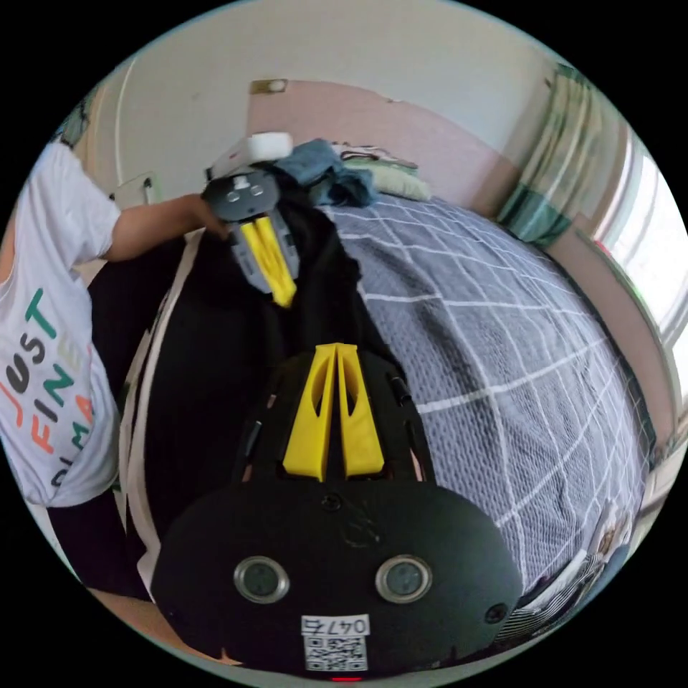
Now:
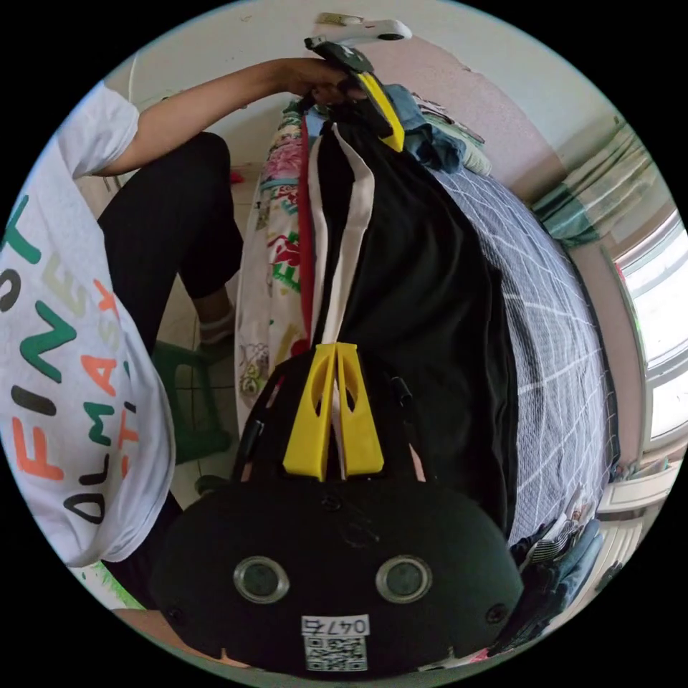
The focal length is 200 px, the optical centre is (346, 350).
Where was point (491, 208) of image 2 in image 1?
[421, 225]
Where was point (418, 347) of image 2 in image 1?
[234, 361]
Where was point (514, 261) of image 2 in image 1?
[441, 265]
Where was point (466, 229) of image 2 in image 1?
[335, 245]
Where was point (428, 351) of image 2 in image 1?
[246, 365]
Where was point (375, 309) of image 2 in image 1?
[202, 334]
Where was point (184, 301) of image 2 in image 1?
hidden
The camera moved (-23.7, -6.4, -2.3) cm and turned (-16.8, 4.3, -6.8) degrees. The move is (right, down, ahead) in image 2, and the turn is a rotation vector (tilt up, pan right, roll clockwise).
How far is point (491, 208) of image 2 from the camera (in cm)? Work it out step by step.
In image 1: (421, 225)
Lens distortion: too large to triangulate
Estimated depth ~ 50.2 cm
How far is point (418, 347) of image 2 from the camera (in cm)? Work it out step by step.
In image 1: (234, 361)
Lens distortion: too large to triangulate
Estimated depth ~ 23.0 cm
